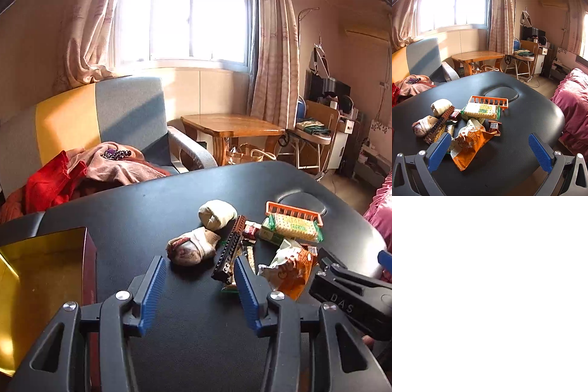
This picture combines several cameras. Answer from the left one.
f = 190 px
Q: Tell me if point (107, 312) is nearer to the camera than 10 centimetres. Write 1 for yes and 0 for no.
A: 1
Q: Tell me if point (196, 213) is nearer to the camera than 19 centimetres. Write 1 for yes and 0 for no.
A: 0
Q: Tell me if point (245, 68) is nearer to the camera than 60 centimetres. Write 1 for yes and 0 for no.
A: 0
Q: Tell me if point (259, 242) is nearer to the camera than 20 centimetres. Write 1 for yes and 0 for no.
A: 0
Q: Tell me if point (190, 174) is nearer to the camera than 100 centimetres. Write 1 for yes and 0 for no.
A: 1
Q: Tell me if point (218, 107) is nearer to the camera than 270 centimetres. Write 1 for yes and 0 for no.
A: 1
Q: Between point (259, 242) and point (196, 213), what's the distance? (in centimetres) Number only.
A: 15
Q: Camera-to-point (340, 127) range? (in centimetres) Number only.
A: 141
